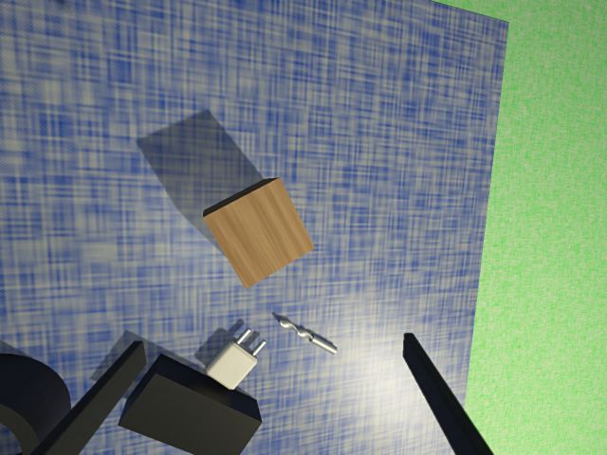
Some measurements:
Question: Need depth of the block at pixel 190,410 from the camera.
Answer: Roughly 245 mm

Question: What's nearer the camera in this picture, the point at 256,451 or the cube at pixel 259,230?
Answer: The cube at pixel 259,230

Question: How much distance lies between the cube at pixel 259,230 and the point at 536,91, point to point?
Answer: Roughly 1392 mm

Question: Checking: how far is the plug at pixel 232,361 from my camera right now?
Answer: Roughly 266 mm

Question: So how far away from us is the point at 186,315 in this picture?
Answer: Roughly 263 mm

